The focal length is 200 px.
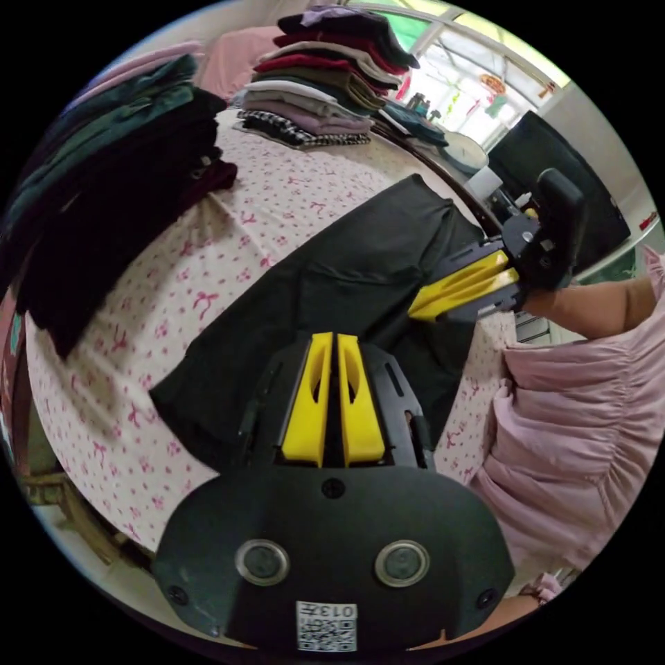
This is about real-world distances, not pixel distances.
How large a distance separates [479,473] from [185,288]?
1.829ft

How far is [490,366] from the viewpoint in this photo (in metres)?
0.337

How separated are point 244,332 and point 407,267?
11.05 inches

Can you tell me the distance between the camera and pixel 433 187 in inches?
21.59

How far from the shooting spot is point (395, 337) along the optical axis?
258mm

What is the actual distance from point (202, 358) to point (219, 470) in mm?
121

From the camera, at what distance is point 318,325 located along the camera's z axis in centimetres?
23.3

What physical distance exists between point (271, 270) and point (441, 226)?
455mm

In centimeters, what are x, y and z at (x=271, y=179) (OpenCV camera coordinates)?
(-12.4, -31.5, 30.2)

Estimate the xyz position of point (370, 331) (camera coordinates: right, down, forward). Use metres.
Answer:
(0.047, -0.007, 0.250)

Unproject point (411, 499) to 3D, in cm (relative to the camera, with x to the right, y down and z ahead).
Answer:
(2.2, 4.6, 4.1)

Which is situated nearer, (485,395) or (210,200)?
(210,200)

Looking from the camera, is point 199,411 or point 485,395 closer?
point 199,411

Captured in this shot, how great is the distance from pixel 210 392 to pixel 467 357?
0.390 metres

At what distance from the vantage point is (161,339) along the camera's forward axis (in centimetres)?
17.4

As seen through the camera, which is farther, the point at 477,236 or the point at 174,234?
the point at 477,236

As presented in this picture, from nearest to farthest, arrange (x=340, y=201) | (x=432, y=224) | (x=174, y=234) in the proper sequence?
(x=174, y=234)
(x=340, y=201)
(x=432, y=224)

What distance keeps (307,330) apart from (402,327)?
135 mm

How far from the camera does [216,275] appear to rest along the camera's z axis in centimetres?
21.7

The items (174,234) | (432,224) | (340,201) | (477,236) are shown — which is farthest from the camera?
(477,236)

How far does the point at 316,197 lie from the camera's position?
318 millimetres

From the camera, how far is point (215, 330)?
0.192 metres

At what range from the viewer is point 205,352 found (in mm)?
181
